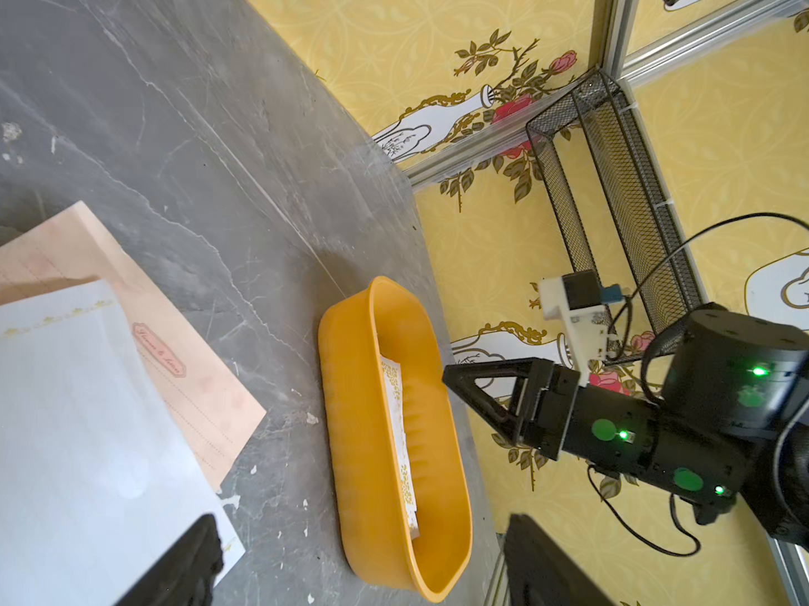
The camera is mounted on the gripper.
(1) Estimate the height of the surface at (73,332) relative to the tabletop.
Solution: 0.7in
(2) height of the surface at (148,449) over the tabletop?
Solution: 0.6in
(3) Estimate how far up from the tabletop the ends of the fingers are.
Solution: 5.0in
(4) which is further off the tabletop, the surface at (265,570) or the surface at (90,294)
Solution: the surface at (90,294)
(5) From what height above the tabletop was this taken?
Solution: 7.2in
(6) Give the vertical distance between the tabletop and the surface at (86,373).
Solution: 0.7in
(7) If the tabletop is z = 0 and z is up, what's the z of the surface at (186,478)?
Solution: 0.7in
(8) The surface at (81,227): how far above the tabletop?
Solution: 1.0in
